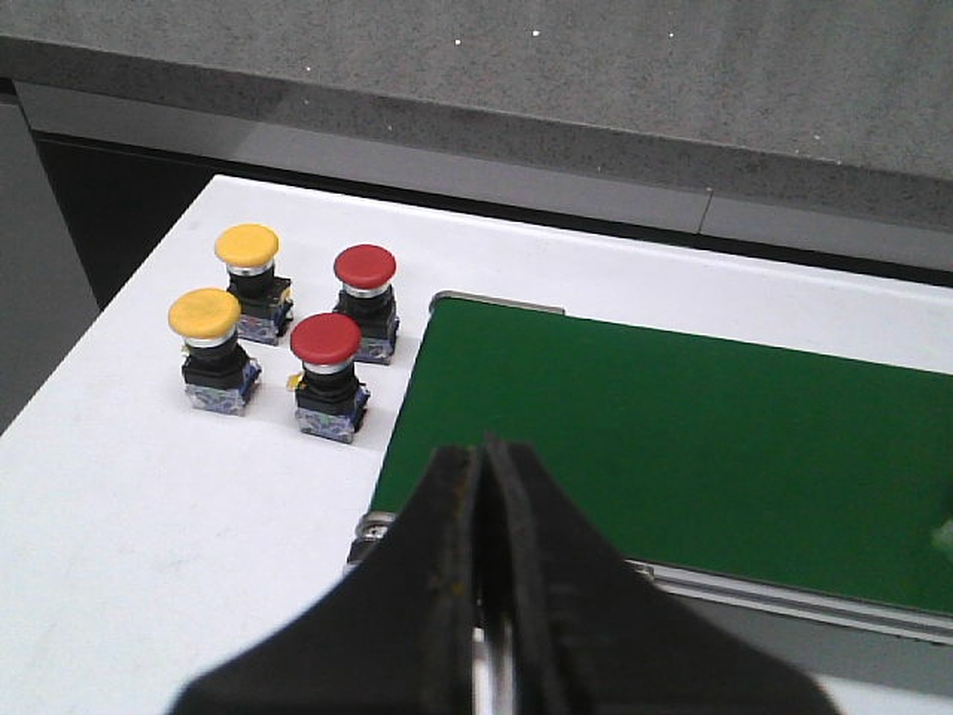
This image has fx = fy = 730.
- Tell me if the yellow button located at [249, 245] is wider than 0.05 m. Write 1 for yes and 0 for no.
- 0
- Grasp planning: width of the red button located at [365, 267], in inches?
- 1.4 in.
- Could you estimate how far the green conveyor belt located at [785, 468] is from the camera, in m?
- 0.363 m.
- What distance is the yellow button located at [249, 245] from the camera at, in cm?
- 45.2 cm.
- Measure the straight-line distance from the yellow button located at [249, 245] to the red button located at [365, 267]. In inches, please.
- 2.9 in.
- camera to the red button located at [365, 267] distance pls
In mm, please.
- 444 mm.
